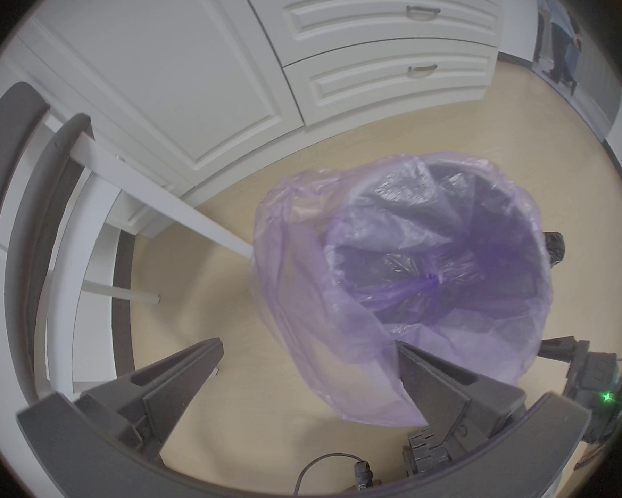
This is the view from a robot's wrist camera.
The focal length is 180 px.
which is deeper the spot at pixel 319,165 or the spot at pixel 297,114
Answer in a sentence. Answer: It's the spot at pixel 319,165.
which is deeper the spot at pixel 272,103 or the spot at pixel 180,253
Answer in a sentence. Answer: It's the spot at pixel 180,253.
which is deeper the spot at pixel 351,156 or the spot at pixel 191,136
Answer in a sentence. Answer: It's the spot at pixel 351,156.
how far away is the spot at pixel 271,118 from the camera in this shot
(in m) Tell me briefly. Answer: About 0.416 m from the camera.
How far does the spot at pixel 191,136 sit from the spot at pixel 272,103, in m? Tell me briefly. Answer: Around 0.230 m, point to point.
How much is the distance from the spot at pixel 271,118 to the spot at pixel 180,253, in m? Tell me briefly. Answer: Best guess: 0.536 m.
How far is the spot at pixel 297,114 from the spot at pixel 319,165, in m? Tell me briefly. Answer: 0.158 m
